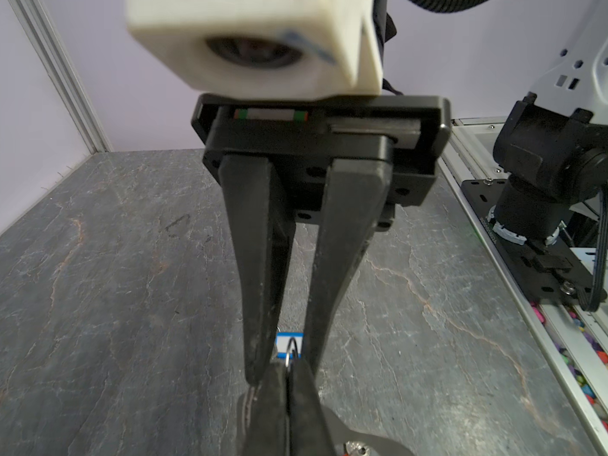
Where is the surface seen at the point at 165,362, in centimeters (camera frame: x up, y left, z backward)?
(-12.3, 13.7, -27.9)

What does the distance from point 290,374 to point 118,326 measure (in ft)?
0.986

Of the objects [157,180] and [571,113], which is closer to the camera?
[571,113]

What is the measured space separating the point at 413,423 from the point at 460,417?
3.7 cm

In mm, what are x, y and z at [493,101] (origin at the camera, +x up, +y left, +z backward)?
(240, -377, -607)

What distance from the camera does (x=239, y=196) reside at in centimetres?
10.8

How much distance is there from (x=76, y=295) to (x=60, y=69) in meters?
0.478

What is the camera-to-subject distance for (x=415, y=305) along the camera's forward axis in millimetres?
317

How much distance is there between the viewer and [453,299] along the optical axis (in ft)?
1.056

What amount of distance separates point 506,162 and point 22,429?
0.524 meters

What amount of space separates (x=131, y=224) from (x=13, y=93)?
1.133ft

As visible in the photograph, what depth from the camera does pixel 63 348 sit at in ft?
0.952

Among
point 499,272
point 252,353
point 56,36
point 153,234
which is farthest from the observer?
point 56,36

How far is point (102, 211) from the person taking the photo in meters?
0.455

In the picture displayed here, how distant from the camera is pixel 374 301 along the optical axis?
321mm

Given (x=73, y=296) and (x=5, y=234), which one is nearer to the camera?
(x=73, y=296)

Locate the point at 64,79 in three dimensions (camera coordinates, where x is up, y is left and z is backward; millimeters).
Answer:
(287, 497, -549)

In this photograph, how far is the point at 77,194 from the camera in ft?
1.624

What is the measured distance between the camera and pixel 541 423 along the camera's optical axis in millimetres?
243

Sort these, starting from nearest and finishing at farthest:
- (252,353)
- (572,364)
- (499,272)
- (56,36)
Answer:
(252,353)
(572,364)
(499,272)
(56,36)

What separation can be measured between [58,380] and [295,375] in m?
0.314

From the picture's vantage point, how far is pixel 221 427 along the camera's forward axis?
0.787 feet

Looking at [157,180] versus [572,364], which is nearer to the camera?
[572,364]
